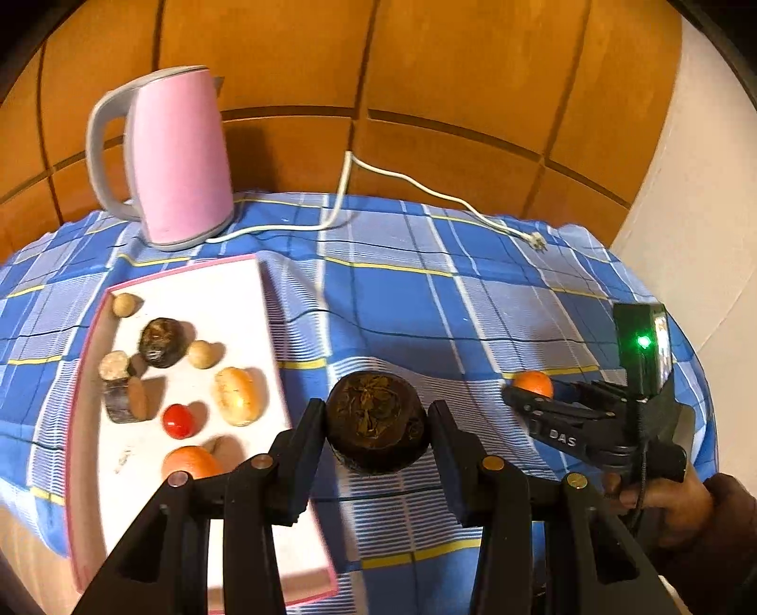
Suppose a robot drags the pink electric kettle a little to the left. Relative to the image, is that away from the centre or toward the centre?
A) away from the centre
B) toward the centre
A) away from the centre

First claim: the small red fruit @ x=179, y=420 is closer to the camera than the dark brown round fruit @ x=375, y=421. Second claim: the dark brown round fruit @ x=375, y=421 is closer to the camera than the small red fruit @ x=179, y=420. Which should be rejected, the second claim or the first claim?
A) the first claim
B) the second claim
A) the first claim

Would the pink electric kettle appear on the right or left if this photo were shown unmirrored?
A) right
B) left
B) left

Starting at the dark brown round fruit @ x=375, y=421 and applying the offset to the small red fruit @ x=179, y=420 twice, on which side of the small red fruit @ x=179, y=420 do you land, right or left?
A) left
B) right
A) left

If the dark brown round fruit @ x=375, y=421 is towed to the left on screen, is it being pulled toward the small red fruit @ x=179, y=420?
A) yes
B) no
A) yes

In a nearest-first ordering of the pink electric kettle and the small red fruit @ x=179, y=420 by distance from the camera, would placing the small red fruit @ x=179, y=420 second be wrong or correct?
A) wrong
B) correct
A) wrong

